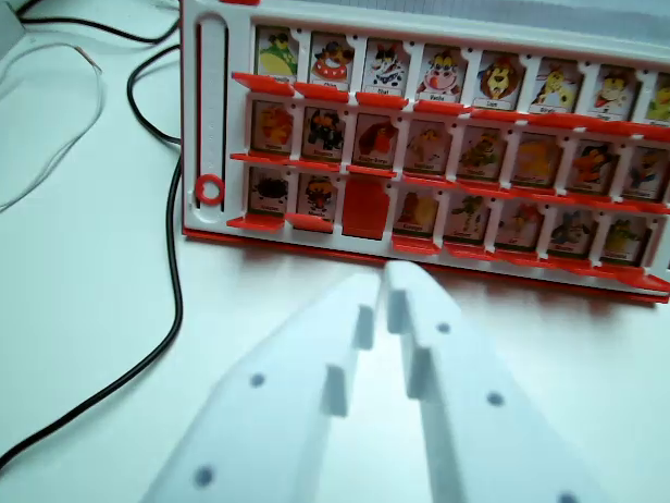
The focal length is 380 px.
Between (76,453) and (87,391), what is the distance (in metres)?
0.030

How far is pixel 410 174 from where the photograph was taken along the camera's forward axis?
8.68 inches

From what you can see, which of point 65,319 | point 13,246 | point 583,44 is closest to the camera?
point 583,44

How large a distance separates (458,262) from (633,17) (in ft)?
0.523

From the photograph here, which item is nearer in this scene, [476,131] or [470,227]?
[476,131]

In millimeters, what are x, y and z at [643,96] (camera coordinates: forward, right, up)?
(196, 166, 84)

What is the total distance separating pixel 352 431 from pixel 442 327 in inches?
5.65

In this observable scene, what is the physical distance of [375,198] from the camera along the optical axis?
230 mm

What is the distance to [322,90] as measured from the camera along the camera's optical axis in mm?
182

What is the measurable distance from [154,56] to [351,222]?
0.258m

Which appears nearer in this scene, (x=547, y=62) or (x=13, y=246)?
(x=547, y=62)

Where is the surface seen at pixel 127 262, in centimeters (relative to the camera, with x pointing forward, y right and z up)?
(24.5, -13.2, -0.7)

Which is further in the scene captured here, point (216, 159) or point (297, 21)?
point (216, 159)

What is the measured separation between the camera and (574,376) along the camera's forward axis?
21.2 cm

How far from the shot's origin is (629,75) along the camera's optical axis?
0.194 meters

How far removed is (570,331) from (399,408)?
0.114m

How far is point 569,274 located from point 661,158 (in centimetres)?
8.1

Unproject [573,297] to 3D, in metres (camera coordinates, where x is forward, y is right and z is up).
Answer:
(0.235, 0.149, -0.029)

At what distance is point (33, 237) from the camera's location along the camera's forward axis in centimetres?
25.3

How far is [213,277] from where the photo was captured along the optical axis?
242mm

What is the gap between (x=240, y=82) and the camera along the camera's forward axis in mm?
192

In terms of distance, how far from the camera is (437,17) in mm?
199

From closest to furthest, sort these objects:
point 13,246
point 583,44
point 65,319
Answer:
point 583,44
point 65,319
point 13,246
